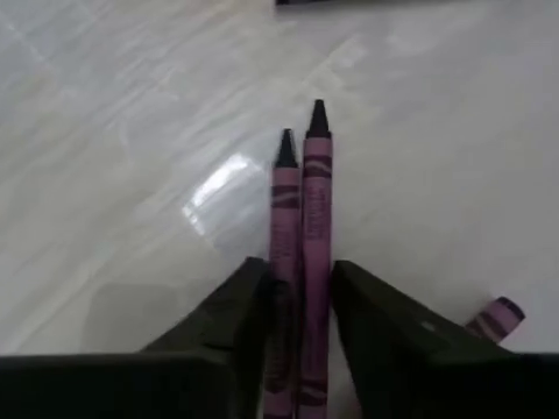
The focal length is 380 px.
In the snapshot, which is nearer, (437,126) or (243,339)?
(243,339)

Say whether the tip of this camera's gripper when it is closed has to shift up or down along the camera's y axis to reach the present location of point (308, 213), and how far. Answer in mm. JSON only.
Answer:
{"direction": "up", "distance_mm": 19}

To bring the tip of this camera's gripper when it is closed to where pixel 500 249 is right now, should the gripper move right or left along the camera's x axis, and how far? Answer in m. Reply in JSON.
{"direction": "right", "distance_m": 0.049}

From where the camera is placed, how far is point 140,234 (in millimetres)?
89

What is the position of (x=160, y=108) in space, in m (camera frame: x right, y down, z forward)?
(-0.029, -0.025, 0.091)

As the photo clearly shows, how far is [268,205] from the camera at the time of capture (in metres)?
0.09

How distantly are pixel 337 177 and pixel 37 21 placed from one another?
0.272ft

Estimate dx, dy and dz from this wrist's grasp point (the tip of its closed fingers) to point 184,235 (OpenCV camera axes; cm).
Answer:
(-2.9, -1.4, -2.0)

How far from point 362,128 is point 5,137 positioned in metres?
0.09

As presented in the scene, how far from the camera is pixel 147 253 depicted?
3.49 inches

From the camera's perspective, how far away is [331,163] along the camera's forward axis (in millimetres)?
94

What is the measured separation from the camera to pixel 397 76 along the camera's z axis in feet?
0.32

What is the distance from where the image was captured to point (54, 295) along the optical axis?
3.40 inches

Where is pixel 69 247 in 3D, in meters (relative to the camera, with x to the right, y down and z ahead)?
(-0.050, 0.009, 0.087)

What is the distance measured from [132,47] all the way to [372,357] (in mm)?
91

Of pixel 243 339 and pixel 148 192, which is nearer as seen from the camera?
pixel 243 339

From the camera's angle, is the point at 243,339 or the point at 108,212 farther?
the point at 108,212

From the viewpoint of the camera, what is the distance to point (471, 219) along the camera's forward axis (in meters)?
0.10

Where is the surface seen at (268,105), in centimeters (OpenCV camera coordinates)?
(-0.3, -2.6, 9.4)

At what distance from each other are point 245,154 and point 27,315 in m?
0.06

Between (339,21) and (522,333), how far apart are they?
9.1 cm

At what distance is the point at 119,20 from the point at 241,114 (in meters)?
0.04

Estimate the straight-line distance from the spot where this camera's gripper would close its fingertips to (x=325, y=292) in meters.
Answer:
0.02

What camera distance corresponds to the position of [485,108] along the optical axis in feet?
0.32

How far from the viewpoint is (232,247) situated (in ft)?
0.30
